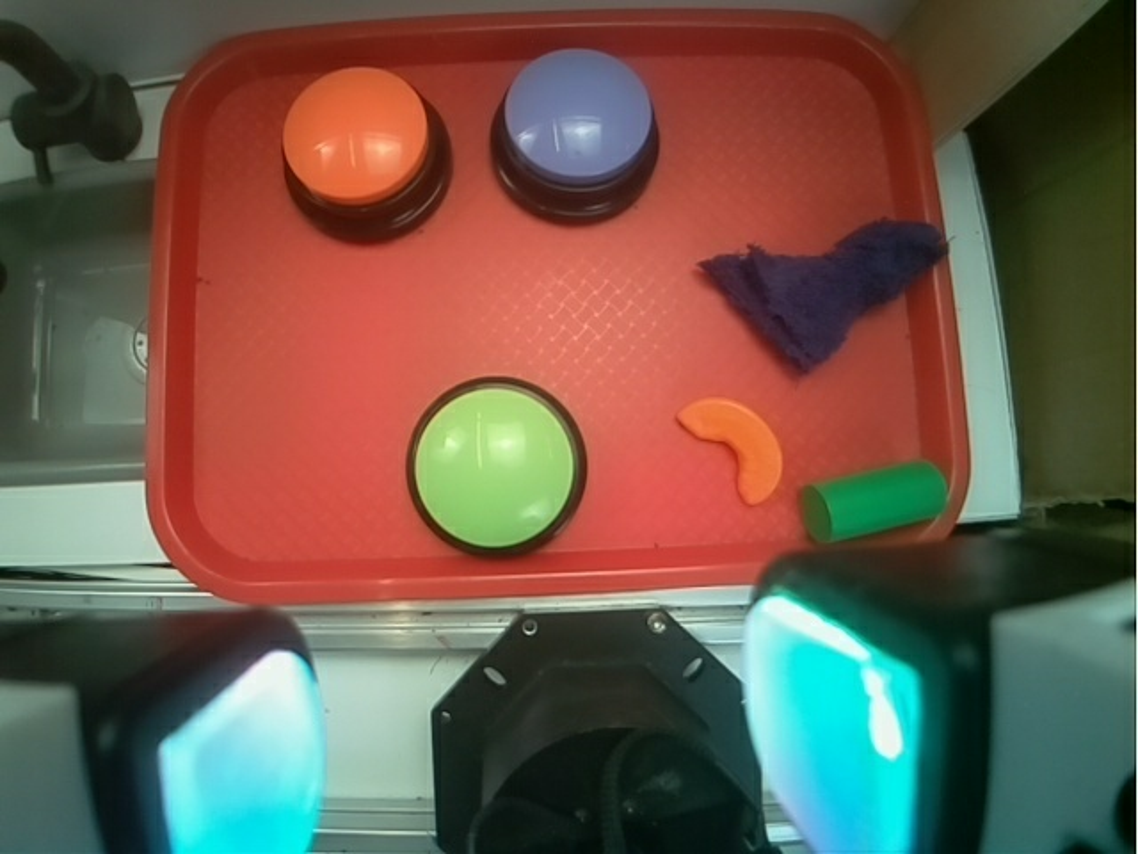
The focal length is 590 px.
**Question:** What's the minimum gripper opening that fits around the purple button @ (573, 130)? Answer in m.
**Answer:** 0.076 m

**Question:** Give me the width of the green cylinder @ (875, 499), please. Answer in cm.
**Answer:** 3.1 cm

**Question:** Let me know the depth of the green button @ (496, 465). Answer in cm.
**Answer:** 26.6 cm

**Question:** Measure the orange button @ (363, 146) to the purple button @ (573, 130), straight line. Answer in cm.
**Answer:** 10.1 cm

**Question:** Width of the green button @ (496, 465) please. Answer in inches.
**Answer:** 3.2 in

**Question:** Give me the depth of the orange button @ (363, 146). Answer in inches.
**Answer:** 10.9 in

